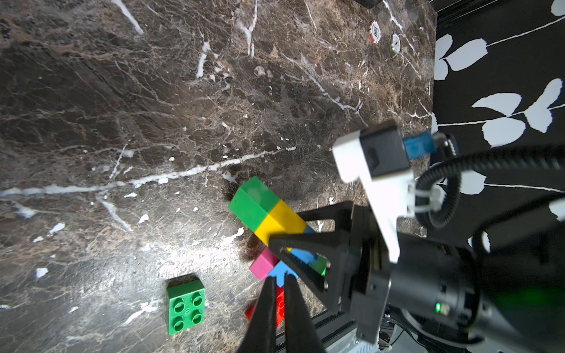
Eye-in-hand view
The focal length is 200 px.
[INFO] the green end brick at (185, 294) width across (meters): 0.03
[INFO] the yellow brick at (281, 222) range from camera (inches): 7
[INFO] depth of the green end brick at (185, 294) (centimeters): 19
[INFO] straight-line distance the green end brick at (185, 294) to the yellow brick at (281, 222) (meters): 0.11
